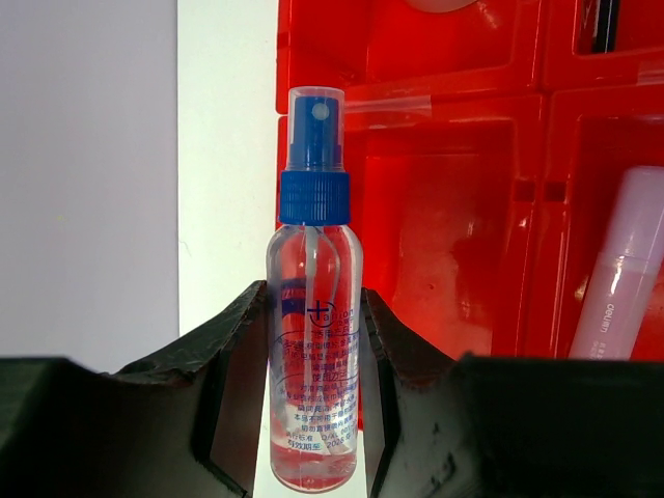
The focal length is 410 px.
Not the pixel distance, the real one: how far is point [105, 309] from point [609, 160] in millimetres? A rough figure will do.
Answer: approximately 347 mm
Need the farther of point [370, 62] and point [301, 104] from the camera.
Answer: point [370, 62]
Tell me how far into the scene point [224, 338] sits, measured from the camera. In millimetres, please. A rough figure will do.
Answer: approximately 95 mm
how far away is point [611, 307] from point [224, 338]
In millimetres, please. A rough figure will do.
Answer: approximately 177 mm
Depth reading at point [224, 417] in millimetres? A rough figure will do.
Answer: approximately 82 mm
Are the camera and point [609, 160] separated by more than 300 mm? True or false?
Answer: false
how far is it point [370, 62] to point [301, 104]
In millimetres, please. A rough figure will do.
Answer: approximately 156 mm
